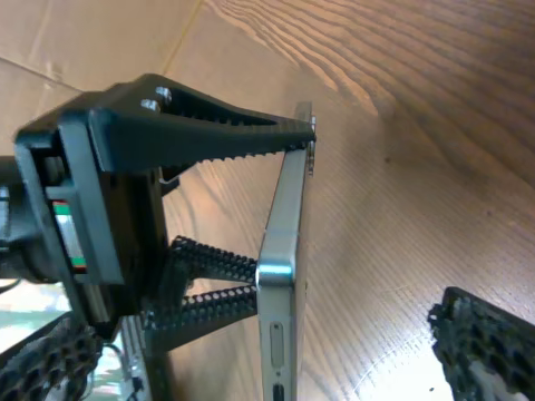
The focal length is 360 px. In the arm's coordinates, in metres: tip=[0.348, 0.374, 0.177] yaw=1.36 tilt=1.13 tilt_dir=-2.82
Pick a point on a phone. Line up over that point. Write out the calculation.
Phone: at (281, 283)
Going straight down, the gripper lands at: (482, 358)
Offset right in the picture: about 0.022 m, ignoring height (the point only appears left of the landing spot because of the viewpoint)
Offset up in the picture: about 0.007 m
Picture right, in the arm's axes = (cos(yaw), sin(yaw)) = (cos(1.36), sin(1.36)) = (0.209, 0.978)
Picture up, in the arm's axes = (-sin(yaw), cos(yaw)) = (-0.978, 0.209)
Move = offset right * picture right + offset up * picture up = 0.022 * (0.209, 0.978) + 0.007 * (-0.978, 0.209) = (-0.002, 0.023) m
Target = tip + move = (0.348, 0.374) + (-0.002, 0.023) = (0.346, 0.397) m
Distance to move = sqrt((-0.002)^2 + 0.023^2) = 0.023 m
Lined up to begin with (within 0.02 m)? 0.023 >= 0.02, so no
